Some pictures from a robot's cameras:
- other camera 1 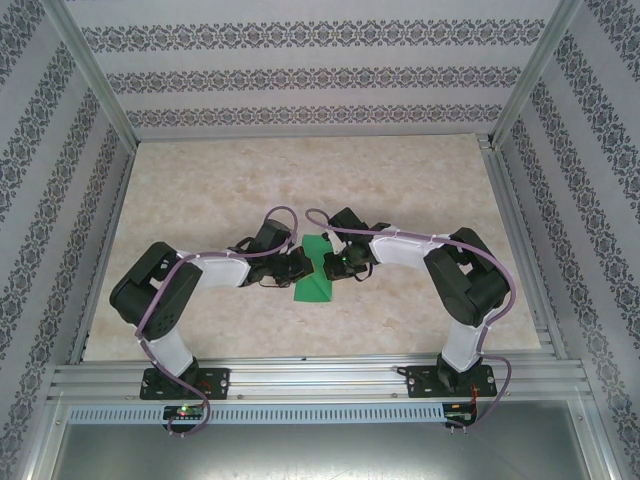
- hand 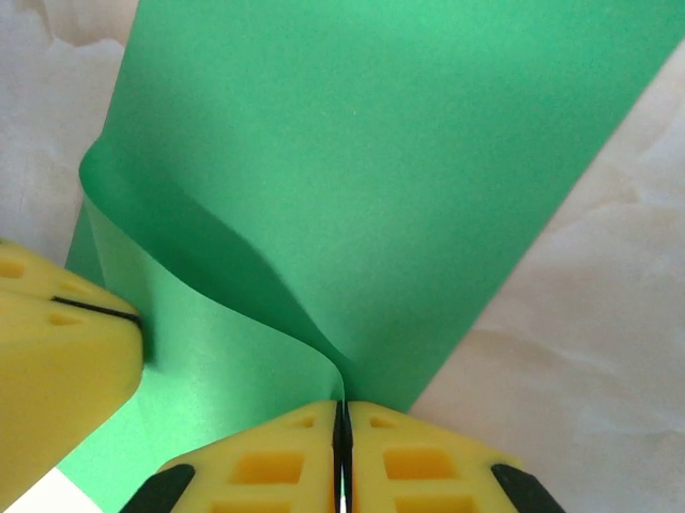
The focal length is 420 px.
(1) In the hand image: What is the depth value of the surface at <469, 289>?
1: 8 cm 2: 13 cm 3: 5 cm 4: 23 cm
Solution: 1
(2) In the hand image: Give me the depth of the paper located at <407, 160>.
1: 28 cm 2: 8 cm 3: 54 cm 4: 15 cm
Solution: 2
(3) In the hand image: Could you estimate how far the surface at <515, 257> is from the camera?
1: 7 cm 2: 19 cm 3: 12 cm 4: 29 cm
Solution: 1
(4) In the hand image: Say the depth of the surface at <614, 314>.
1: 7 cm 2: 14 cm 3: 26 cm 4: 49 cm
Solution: 1
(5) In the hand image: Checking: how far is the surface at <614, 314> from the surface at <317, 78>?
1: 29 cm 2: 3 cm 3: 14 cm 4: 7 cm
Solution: 4
